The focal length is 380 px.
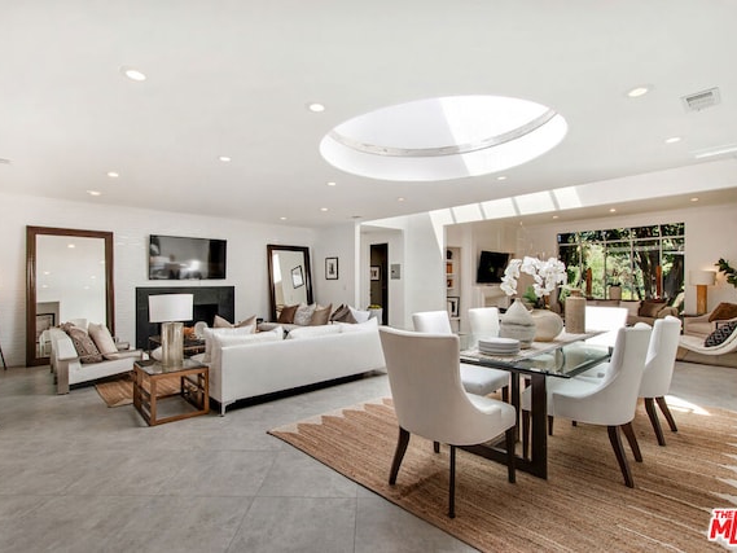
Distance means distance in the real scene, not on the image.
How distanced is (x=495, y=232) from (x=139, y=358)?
9006 millimetres

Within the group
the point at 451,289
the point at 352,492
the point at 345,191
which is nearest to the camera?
the point at 352,492

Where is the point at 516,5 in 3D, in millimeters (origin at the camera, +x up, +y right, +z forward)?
(1200, 652, 1724)

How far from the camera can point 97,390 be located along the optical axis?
4290mm

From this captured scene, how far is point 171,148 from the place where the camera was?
3431 mm

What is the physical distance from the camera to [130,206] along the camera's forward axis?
6182 mm

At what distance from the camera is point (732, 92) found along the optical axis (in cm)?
259

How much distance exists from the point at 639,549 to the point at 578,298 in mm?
2158

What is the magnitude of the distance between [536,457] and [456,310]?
7701 mm

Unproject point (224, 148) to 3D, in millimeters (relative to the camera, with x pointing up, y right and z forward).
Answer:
(1173, -1319, 3470)

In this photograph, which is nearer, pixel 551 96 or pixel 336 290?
pixel 551 96

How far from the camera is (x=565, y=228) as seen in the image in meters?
10.4

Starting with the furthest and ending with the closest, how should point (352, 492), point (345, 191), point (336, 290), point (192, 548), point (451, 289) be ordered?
point (451, 289), point (336, 290), point (345, 191), point (352, 492), point (192, 548)

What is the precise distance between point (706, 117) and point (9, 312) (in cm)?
821

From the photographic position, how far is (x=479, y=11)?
1.75 metres

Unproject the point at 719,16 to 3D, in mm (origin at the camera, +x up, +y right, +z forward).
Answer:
(1202, 1618, 1827)

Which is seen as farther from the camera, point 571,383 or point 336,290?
point 336,290

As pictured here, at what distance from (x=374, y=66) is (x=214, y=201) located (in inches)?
171

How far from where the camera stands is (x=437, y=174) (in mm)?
4765

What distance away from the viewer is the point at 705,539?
1896 millimetres

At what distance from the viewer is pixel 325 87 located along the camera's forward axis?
7.92 feet

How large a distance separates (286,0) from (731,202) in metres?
9.59
